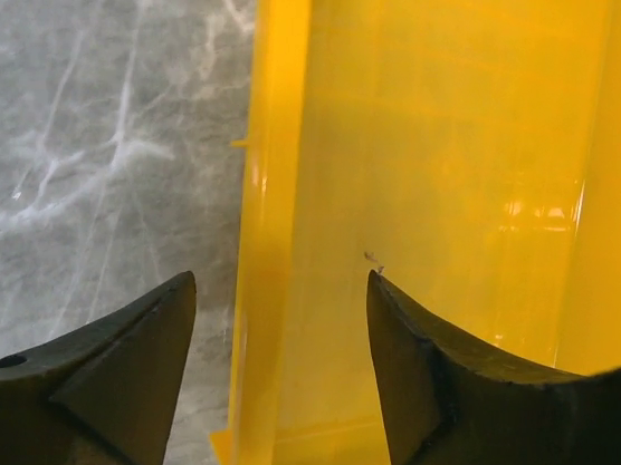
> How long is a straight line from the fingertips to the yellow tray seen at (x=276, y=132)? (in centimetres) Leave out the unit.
5.2
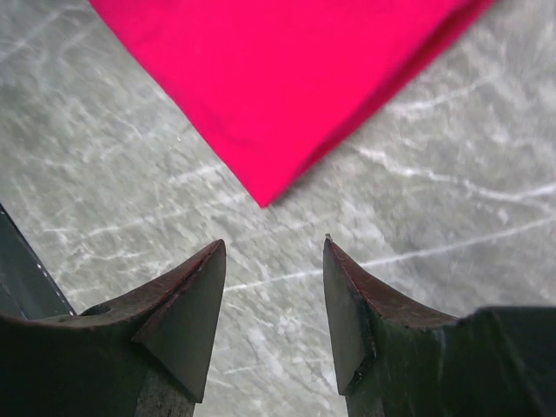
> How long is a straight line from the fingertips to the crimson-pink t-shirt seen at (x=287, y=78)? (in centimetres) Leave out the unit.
14.2
